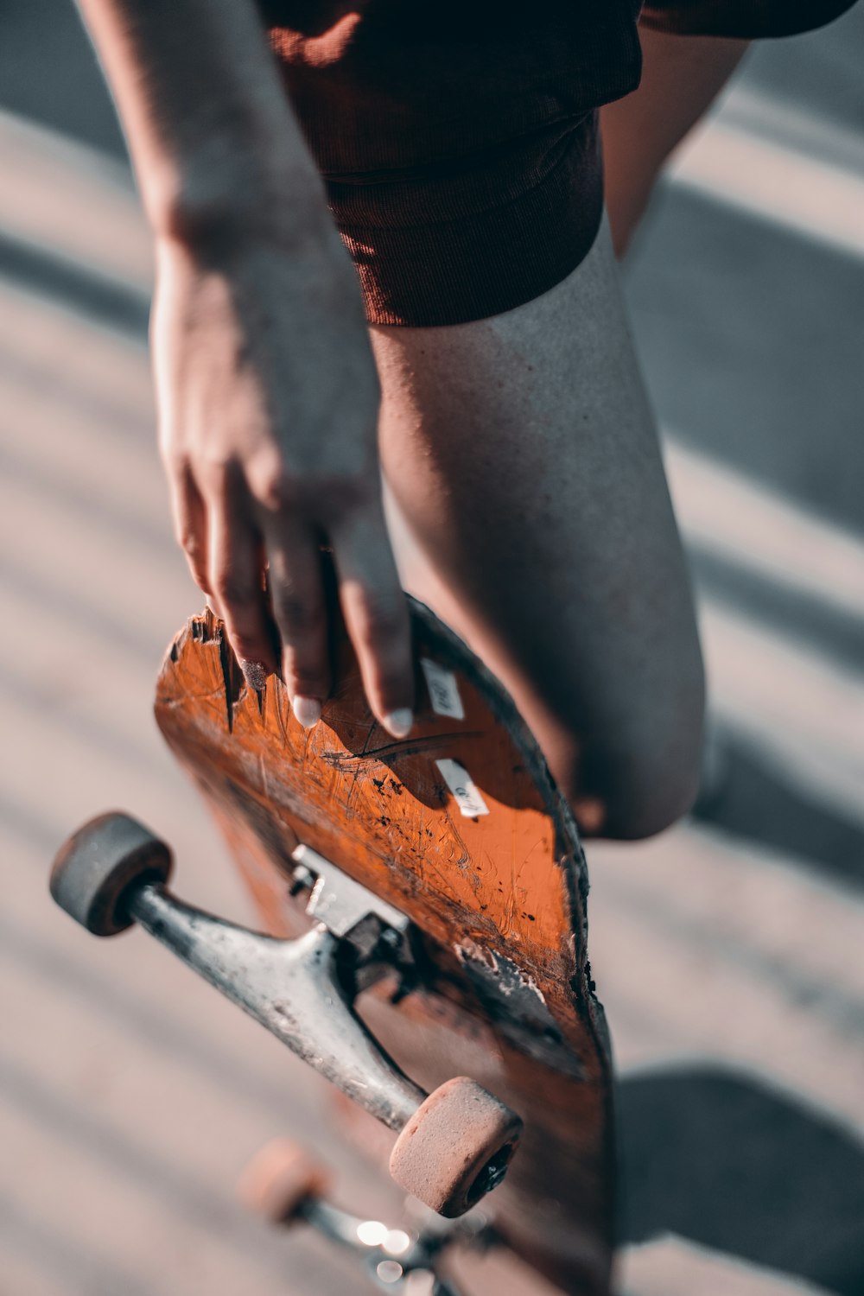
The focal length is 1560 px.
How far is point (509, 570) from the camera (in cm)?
65.8
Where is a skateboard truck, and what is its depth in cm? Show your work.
Location: (303, 995)
Endpoints: (90, 821), (505, 1163)
Span in the image = √((505 − 90)² + (1163 − 821)²) = 538 px
Real span ≈ 21.3 cm
Depth = focal length × real span ÷ span in the image = 1560 × 21.3 ÷ 538 = 61.8 cm
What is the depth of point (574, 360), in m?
0.626
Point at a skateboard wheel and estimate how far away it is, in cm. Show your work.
Location: (454, 1147)
Endpoints: (420, 1199), (491, 1094)
Span in the image = √((491 − 420)² + (1199 − 1094)²) = 127 px
Real span ≈ 4.5 cm
Depth = focal length × real span ÷ span in the image = 1560 × 4.5 ÷ 127 = 55.3 cm
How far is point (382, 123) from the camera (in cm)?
54.9
